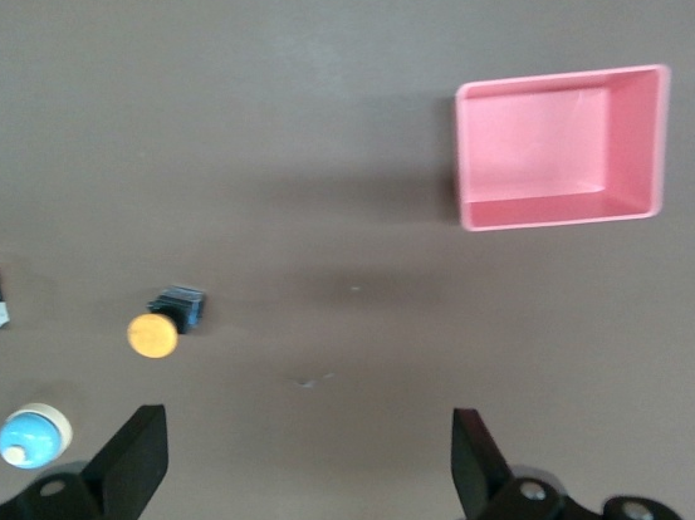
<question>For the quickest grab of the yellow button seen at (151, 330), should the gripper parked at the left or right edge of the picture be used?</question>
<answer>left</answer>
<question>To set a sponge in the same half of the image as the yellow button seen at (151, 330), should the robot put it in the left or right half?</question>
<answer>left</answer>
